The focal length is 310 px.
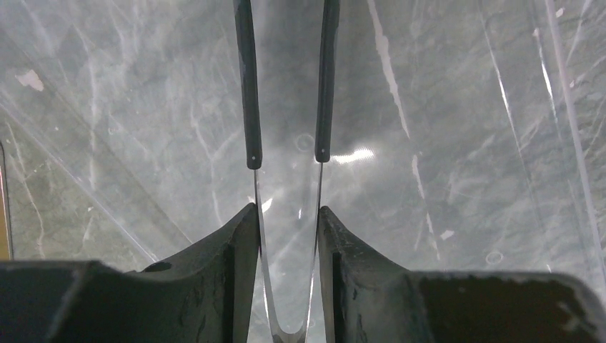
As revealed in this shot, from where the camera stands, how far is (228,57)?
0.511 feet

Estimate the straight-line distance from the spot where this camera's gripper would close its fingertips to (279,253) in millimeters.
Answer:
74

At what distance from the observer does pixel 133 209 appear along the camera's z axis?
0.20 m

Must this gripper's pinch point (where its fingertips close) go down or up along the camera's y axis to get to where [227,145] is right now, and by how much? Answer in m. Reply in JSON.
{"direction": "up", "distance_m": 0.034}

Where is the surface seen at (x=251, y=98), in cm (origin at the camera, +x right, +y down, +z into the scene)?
(-2.5, -3.8, 15.6)

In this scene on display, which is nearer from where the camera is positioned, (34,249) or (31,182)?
(31,182)

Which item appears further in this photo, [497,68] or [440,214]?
[440,214]

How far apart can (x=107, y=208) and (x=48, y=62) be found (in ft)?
0.30

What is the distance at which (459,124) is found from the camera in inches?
6.57

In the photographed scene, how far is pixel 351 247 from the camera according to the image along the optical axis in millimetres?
91

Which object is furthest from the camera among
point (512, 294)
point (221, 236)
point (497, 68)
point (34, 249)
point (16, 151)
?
point (34, 249)

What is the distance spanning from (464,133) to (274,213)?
121 millimetres

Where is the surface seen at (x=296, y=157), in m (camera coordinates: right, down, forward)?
(-0.003, -0.009, 0.179)

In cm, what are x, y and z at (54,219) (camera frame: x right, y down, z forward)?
(-16.8, 3.2, 20.8)

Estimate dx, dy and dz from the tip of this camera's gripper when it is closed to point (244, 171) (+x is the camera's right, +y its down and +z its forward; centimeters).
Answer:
(-2.9, -1.9, 3.5)

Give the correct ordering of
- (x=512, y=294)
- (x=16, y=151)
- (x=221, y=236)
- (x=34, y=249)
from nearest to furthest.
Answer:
(x=512, y=294), (x=221, y=236), (x=16, y=151), (x=34, y=249)

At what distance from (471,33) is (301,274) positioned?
0.584ft

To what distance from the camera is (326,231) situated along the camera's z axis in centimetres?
11.0

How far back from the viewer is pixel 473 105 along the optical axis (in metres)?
0.16

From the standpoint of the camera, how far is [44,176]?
7.58 inches

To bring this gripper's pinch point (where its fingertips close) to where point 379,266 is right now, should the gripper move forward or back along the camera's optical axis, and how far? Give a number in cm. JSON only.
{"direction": "back", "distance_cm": 7.4}

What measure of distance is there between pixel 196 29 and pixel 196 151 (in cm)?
6.5

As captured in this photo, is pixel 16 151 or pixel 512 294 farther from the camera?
pixel 16 151

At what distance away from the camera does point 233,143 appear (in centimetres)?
17.7

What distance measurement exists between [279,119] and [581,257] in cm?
22.0

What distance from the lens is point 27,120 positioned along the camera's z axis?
6.91 inches

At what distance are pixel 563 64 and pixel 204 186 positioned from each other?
0.20m
